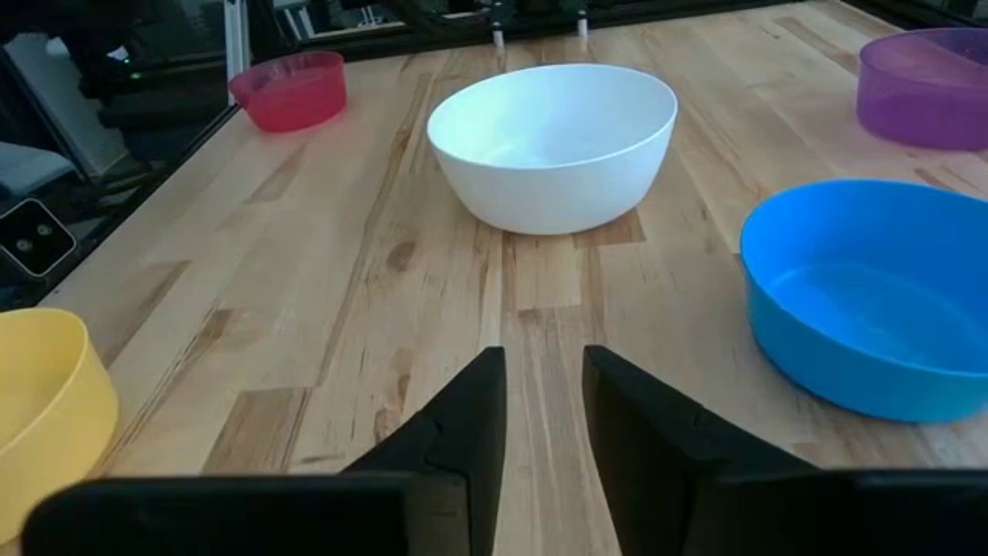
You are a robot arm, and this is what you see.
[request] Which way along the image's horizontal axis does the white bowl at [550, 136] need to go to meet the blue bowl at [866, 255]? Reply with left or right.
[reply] Right.
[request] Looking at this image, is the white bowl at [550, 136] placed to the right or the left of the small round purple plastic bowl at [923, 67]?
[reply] Left.
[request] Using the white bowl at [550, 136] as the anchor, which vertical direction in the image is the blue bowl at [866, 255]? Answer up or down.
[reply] Down.
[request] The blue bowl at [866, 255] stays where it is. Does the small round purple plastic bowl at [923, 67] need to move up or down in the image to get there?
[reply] Down.
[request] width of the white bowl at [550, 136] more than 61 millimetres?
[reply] Yes.
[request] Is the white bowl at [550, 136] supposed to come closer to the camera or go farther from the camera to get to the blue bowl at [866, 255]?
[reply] Closer.
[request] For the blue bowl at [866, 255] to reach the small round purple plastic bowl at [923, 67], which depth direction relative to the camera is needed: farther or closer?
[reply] Farther.
